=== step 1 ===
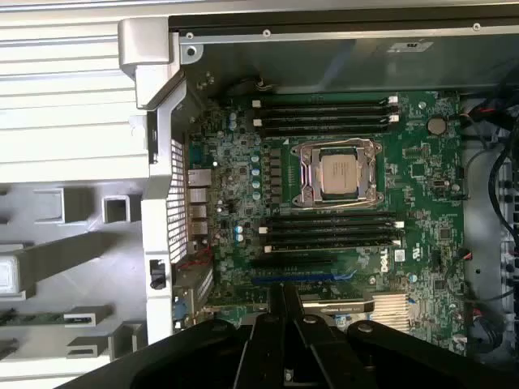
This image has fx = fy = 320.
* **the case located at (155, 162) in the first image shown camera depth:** 22.3 cm.
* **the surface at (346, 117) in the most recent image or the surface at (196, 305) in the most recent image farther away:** The surface at (346, 117) in the most recent image.
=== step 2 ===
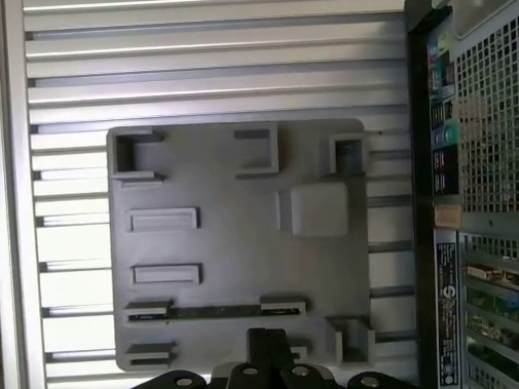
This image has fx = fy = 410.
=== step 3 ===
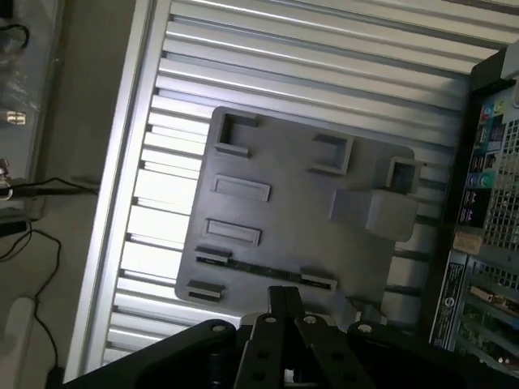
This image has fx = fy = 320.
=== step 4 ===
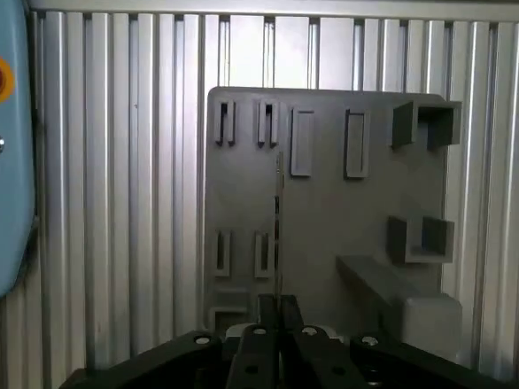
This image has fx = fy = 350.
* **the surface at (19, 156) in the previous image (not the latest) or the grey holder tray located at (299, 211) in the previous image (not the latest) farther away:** The surface at (19, 156) in the previous image (not the latest).
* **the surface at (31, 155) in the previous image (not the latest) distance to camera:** 108.2 cm.
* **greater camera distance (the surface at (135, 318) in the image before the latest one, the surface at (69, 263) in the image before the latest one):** The surface at (69, 263) in the image before the latest one.
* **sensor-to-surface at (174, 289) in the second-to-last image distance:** 34.4 cm.
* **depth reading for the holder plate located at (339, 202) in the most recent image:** 30.7 cm.
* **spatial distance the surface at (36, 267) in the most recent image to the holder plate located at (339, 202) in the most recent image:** 27.8 cm.
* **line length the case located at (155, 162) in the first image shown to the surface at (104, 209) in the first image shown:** 14.9 cm.
